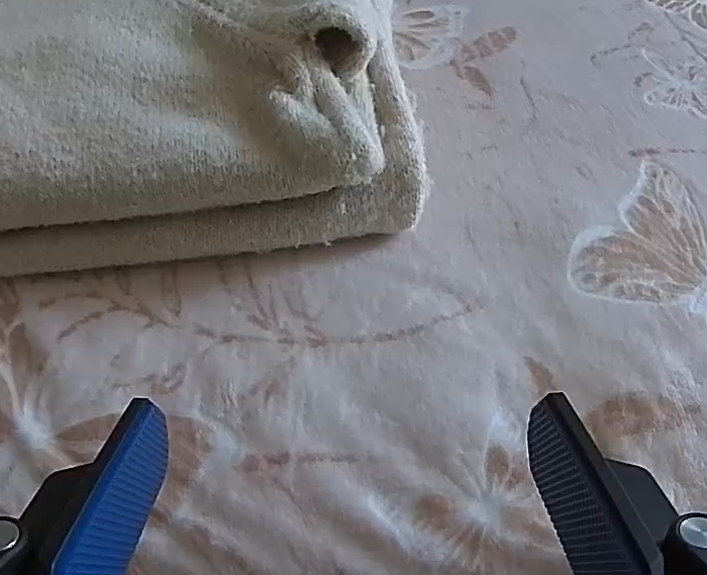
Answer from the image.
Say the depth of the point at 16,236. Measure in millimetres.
Depth: 242 mm.
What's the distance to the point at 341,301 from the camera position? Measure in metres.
I'd estimate 0.245 m.
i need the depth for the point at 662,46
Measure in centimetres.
I'd estimate 36.2 cm.
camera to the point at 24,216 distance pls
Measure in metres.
0.233 m or so.
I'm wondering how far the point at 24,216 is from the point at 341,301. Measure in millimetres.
Roughly 136 mm in a straight line.
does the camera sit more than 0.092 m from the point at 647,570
No
